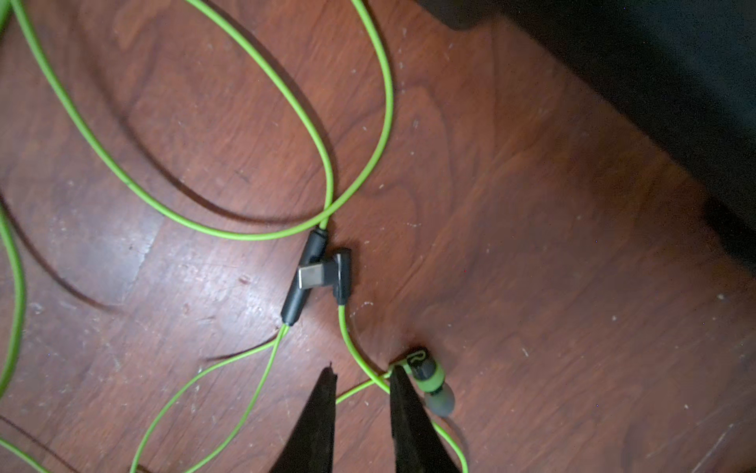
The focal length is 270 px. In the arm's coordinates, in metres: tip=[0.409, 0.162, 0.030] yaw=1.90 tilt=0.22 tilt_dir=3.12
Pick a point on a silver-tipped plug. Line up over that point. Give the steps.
Silver-tipped plug: pixel (323, 277)
Spot straight below the gripper: (363, 350)
Offset right in the picture ~ -0.015 m
Offset up in the picture ~ 0.035 m
Picture right, in the arm's axes = (cos(yaw), sin(yaw)) = (cos(1.90), sin(1.90)) = (-0.323, 0.946)
Picture up, in the arm's axes = (-sin(yaw), cos(yaw)) = (-0.946, -0.323)
Move = offset right * picture right + offset up * picture up = -0.015 * (-0.323, 0.946) + 0.035 * (-0.946, -0.323) = (-0.028, -0.025) m
New position = tip + move = (0.409, 0.162) + (-0.028, -0.025) = (0.381, 0.137) m
Length of the move = sqrt((-0.028)**2 + (-0.025)**2) = 0.038 m
Already lined up (within 0.02 m)? 0.038 >= 0.02, so no
